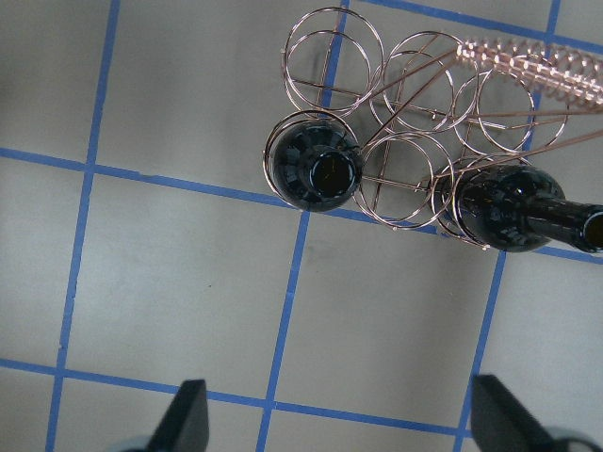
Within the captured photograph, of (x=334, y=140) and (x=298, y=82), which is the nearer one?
(x=334, y=140)

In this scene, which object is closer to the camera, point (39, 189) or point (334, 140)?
point (334, 140)

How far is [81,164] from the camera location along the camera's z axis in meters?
0.477

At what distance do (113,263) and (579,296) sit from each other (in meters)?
0.547

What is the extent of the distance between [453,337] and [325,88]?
32.5cm

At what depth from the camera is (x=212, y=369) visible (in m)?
0.506

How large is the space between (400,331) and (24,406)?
0.445 metres

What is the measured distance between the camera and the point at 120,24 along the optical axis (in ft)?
1.524

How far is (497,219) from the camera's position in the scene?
336 mm

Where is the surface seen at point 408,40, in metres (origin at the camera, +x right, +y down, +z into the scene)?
(0.112, -0.202, 0.482)

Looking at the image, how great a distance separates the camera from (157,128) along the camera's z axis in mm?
477

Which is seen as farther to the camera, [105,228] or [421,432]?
[421,432]

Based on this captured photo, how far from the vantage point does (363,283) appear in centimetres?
50.5

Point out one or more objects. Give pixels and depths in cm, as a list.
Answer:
- basket (415, 103): 48.9 cm

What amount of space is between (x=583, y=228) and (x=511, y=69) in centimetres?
12.1

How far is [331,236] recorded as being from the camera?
498mm

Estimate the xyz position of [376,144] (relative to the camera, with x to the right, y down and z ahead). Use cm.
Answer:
(6.3, -7.1, 39.4)

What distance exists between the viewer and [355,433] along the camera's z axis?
20.56 inches
